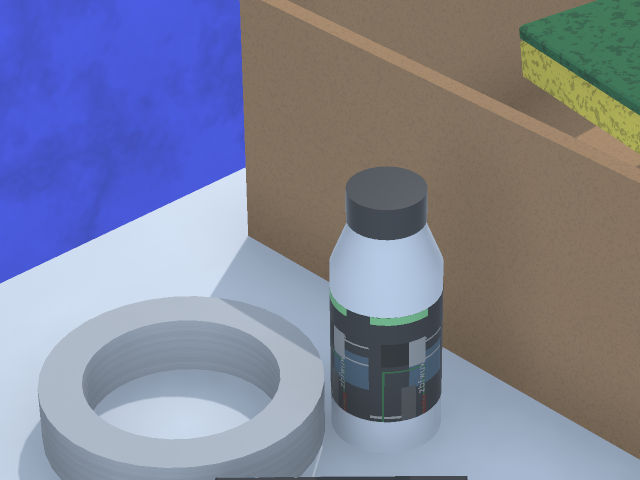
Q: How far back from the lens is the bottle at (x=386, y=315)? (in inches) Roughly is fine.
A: 35 inches
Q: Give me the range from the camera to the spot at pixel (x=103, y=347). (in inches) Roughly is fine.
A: 37 inches
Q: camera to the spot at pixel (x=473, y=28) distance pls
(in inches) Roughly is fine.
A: 43 inches
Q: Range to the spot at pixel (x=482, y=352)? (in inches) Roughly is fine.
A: 38 inches
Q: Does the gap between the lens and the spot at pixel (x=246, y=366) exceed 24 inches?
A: yep
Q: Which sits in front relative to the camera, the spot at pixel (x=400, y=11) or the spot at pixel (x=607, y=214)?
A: the spot at pixel (x=607, y=214)
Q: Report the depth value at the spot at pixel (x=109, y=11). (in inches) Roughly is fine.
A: 57 inches
